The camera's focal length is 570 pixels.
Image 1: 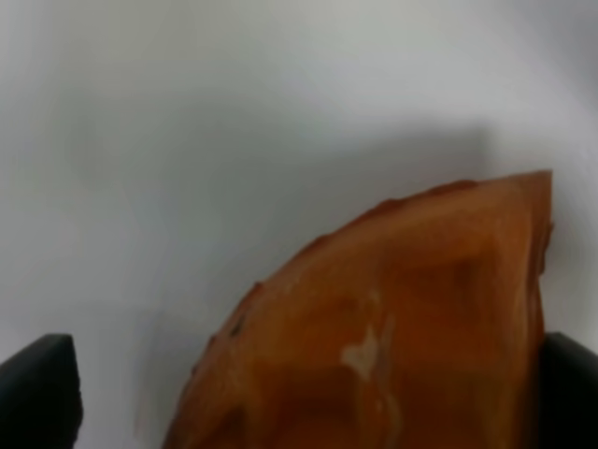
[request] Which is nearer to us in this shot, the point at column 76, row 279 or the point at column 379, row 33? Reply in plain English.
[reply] That's the point at column 379, row 33.
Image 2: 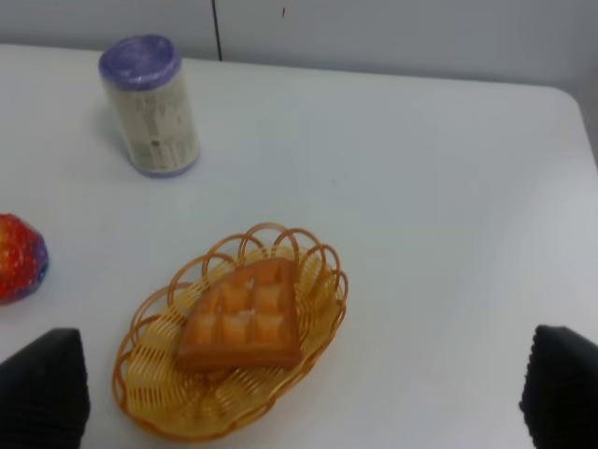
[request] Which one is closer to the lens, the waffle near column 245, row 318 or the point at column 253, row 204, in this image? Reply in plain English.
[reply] The waffle near column 245, row 318, it seems.
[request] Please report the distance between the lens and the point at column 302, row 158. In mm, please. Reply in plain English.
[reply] Estimated at 535 mm.
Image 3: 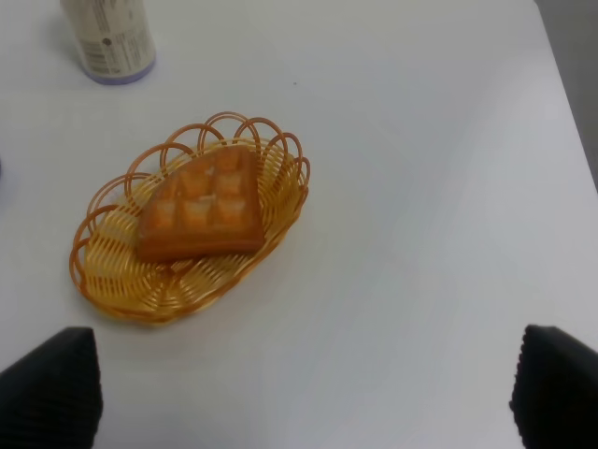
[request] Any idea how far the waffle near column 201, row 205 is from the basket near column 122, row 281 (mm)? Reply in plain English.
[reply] Just about 73 mm.
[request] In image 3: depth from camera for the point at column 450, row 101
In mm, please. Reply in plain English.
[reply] Close to 502 mm.
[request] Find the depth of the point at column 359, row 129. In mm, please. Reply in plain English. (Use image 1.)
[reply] Roughly 114 mm from the viewpoint.
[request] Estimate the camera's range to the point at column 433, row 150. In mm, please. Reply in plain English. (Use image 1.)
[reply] Close to 112 mm.
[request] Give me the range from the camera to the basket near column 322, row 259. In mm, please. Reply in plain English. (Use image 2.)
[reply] It's roughly 422 mm from the lens.
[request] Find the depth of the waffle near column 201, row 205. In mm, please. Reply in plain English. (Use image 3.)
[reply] 373 mm.
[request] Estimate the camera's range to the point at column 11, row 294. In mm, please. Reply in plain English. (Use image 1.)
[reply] It's about 137 mm away.
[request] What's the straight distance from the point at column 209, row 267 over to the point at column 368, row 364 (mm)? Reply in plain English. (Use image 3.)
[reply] It's about 124 mm.
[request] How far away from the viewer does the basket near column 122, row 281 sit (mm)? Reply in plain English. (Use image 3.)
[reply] Approximately 378 mm.
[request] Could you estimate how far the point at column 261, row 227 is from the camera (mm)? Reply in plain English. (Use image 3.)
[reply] Approximately 380 mm.
